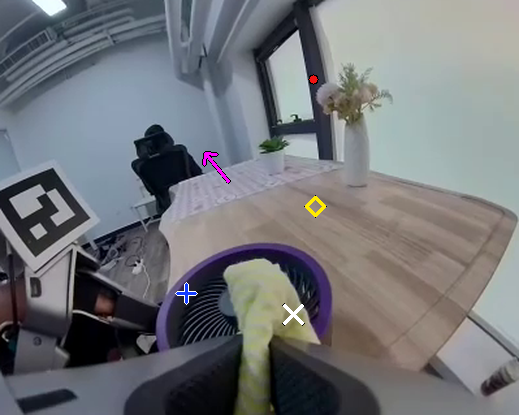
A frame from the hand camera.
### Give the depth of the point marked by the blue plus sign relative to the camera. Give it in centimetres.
17.6 cm

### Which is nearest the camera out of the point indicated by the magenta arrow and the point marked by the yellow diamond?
the point marked by the yellow diamond

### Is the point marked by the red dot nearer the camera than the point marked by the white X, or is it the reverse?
the point marked by the white X

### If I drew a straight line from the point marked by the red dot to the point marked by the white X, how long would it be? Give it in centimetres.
154.0 cm

